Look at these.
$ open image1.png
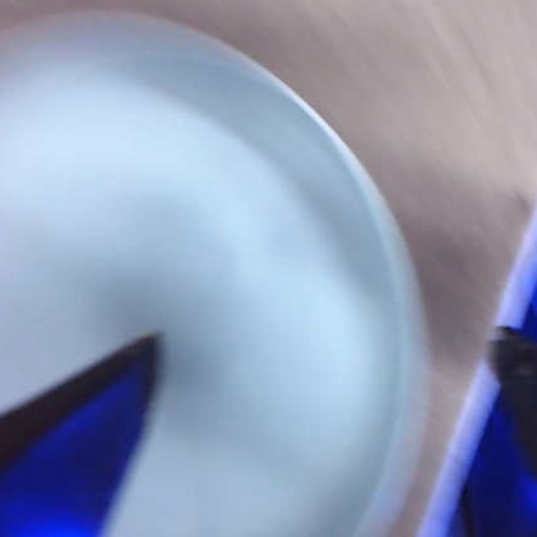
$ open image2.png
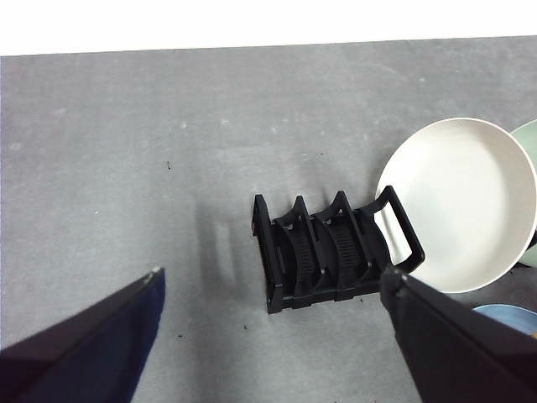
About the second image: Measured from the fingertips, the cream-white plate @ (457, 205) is 39 centimeters away.
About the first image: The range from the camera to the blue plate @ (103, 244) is 22 centimeters.
